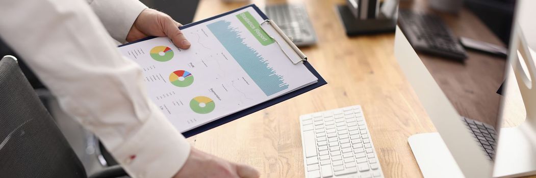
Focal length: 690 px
the white paper document near (217, 69) depth value ... 1.4 m.
farther object (the clipboard near (267, 102) | the spot at (55, 33)) ... The clipboard near (267, 102).
estimated depth of the metal clipboard clip near (286, 40) ... 1.4 m.
distance from camera to the spot at (46, 143) ... 1.5 m.
